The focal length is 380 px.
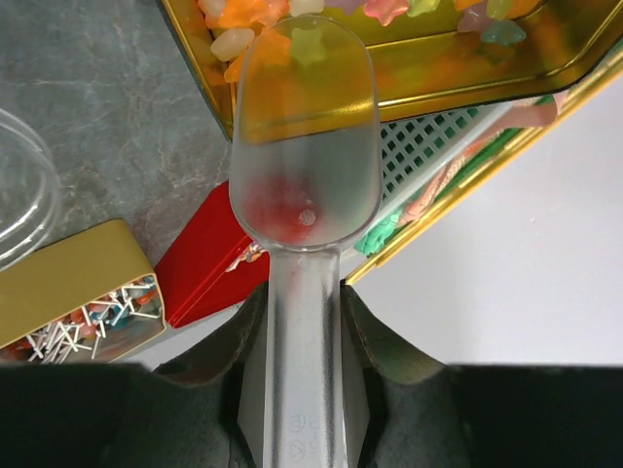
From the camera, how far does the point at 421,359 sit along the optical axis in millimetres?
75

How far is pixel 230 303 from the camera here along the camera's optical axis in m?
0.485

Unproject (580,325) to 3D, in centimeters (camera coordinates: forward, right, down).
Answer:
(49.5, 35.6, 11.9)

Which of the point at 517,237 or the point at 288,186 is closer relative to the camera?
the point at 288,186

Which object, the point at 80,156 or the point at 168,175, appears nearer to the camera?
the point at 80,156

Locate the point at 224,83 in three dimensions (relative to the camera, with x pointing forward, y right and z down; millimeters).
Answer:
(157, -35, -63)

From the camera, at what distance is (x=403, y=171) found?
1.000ft

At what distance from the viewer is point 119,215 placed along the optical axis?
0.919ft

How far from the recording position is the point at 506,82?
0.562 ft

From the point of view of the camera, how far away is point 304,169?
5.33 inches

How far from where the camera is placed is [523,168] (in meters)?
0.489

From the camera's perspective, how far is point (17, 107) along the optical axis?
164 millimetres

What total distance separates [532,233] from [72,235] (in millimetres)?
519

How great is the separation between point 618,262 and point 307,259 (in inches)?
19.49

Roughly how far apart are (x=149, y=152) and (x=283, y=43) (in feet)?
0.441

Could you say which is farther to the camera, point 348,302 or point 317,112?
point 317,112

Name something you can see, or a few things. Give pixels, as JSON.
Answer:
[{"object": "frosted clear scoop", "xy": [307, 145]}, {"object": "gummies", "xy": [234, 38]}]

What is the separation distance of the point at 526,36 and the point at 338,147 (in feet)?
0.364
